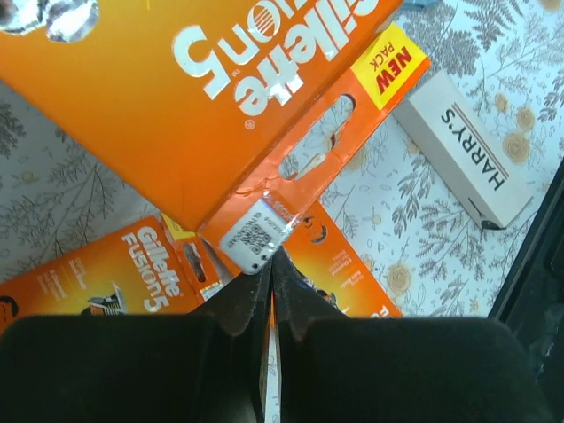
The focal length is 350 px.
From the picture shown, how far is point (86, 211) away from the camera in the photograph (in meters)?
0.281

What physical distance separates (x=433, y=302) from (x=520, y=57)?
32.1 centimetres

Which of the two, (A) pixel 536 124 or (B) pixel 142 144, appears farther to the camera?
(A) pixel 536 124

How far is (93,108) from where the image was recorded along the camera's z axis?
0.087m

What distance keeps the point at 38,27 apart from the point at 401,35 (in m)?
0.104

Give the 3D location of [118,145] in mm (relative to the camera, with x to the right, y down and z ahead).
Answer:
(-43, -17, 90)

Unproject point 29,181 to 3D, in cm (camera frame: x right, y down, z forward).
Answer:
(-20.3, -2.4, 27.2)

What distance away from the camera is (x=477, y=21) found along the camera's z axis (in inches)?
16.37

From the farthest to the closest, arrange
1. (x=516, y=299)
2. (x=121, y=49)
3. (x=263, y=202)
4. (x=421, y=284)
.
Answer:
(x=516, y=299) > (x=421, y=284) > (x=263, y=202) > (x=121, y=49)

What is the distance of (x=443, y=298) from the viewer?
1.199 ft

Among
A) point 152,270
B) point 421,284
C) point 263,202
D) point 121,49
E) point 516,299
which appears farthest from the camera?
point 516,299

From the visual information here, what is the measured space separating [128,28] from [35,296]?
0.237 meters

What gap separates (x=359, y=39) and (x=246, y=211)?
0.204 ft

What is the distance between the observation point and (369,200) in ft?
1.157

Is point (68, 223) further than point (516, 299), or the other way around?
point (516, 299)

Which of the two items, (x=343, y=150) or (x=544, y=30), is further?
(x=544, y=30)

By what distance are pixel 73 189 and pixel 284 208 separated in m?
0.243

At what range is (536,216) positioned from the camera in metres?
0.411

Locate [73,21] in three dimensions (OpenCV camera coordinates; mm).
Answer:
(-51, -46, 83)

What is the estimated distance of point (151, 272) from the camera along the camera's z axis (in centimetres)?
26.8

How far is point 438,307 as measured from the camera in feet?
1.190

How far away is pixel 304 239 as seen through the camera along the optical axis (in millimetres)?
306

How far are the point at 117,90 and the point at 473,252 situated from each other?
394 millimetres
